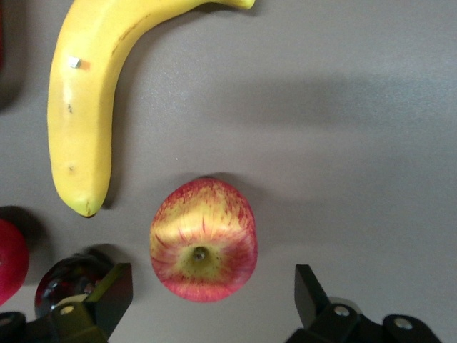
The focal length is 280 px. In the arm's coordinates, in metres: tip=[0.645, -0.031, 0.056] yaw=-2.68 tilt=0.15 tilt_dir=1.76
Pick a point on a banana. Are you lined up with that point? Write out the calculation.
Banana: pixel (101, 30)
Going straight down, the gripper lands at: (213, 279)
Offset right in the picture ≈ -0.062 m
Offset up in the picture ≈ 0.143 m
Picture right, in the arm's axes = (cos(yaw), sin(yaw)) = (cos(-2.68), sin(-2.68)) = (-0.895, -0.445)
Picture up, in the arm's axes = (-sin(yaw), cos(yaw)) = (0.445, -0.895)
Move = offset right × picture right + offset up × picture up = -0.062 × (-0.895, -0.445) + 0.143 × (0.445, -0.895) = (0.119, -0.100) m
New position = tip + move = (0.645, -0.031) + (0.119, -0.100) = (0.764, -0.131) m
Distance to move = √(0.119² + (-0.100)²) = 0.155 m
Lined up (within 0.02 m)? 0.155 ≥ 0.02, so no
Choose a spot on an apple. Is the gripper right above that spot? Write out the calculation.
Apple: pixel (202, 236)
Going straight down, the gripper lands at: (213, 279)
Offset right in the picture ≈ -0.005 m
Offset up in the picture ≈ 0.030 m
Picture right, in the arm's axes = (cos(yaw), sin(yaw)) = (cos(-2.68), sin(-2.68)) = (-0.895, -0.445)
Picture up, in the arm's axes = (-sin(yaw), cos(yaw)) = (0.445, -0.895)
Move = offset right × picture right + offset up × picture up = -0.005 × (-0.895, -0.445) + 0.030 × (0.445, -0.895) = (0.018, -0.025) m
New position = tip + move = (0.645, -0.031) + (0.018, -0.025) = (0.663, -0.056) m
Distance to move = √(0.018² + (-0.025)²) = 0.031 m
Lined up (within 0.02 m)? 0.031 ≥ 0.02, so no
